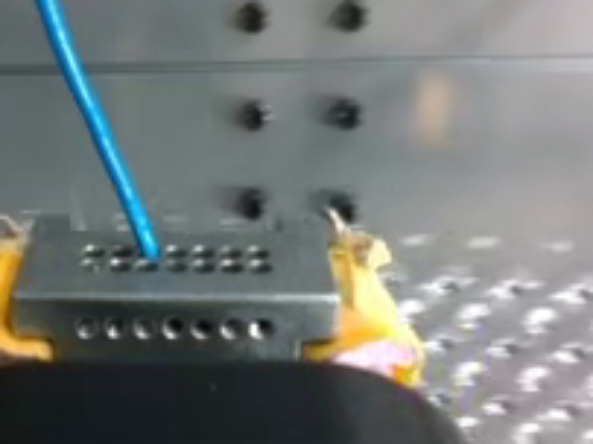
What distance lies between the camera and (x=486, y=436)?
30.9 centimetres

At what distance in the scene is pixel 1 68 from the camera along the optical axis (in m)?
0.299

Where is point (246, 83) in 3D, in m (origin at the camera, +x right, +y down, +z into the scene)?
(-0.016, -0.046, 0.287)

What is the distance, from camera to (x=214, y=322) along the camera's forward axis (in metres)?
0.123

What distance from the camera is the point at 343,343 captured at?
0.414ft

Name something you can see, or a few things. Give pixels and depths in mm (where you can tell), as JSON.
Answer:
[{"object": "connector", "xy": [176, 287], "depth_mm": 122}, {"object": "blue cable", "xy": [74, 56]}]

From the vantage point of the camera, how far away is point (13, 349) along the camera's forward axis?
0.393ft

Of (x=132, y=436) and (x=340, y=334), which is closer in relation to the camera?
(x=132, y=436)

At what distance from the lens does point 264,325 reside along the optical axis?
0.410 ft

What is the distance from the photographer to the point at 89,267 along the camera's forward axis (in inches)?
4.97

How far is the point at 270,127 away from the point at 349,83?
29mm

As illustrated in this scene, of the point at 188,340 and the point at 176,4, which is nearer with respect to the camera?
the point at 188,340

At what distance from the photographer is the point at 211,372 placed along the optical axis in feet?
0.291

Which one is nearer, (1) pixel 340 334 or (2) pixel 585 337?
(1) pixel 340 334

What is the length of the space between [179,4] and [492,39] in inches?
3.84

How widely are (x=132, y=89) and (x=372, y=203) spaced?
8.9cm

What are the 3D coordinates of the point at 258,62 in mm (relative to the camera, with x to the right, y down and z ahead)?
(-12, -52, 285)

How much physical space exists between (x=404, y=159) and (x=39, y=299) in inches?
7.23
